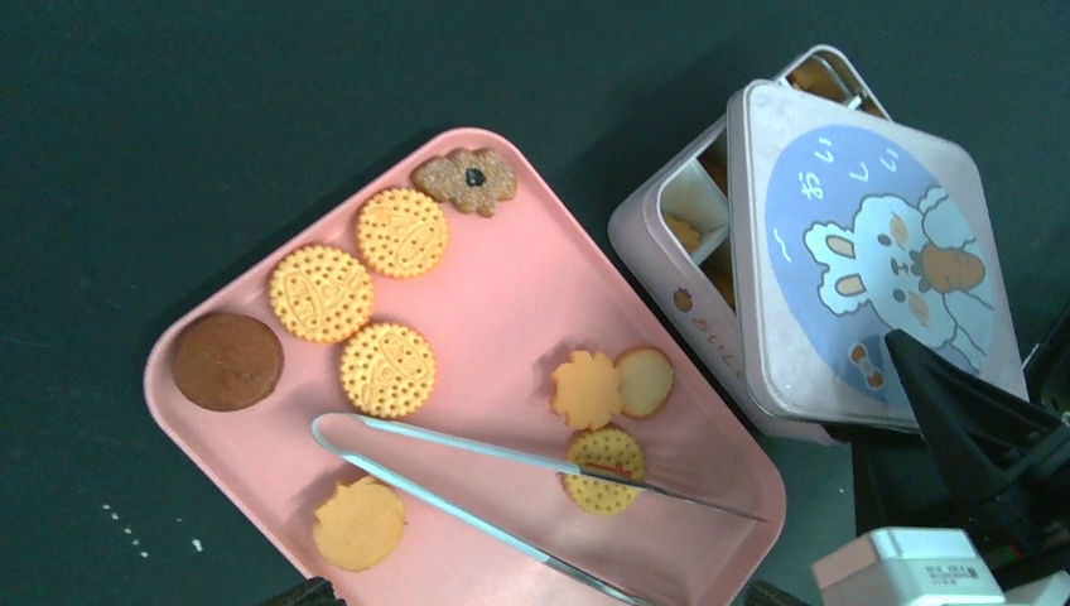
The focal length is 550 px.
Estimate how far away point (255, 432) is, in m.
0.258
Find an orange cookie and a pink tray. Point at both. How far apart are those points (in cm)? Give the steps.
Orange cookie: at (403, 232), depth ≈ 28.1 cm
Pink tray: at (525, 297), depth ≈ 30.8 cm
Offset across the image ≈ 7.0 cm
Depth offset = 30.8 − 28.1 = 2.7 cm
Straight-line distance = √(offset across the image² + depth offset²) = √(7.0² + 2.7²) = 7.5 cm
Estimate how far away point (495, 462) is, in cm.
29.2
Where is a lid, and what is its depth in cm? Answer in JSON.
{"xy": [863, 245], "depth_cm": 29.5}
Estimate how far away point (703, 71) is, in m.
0.372
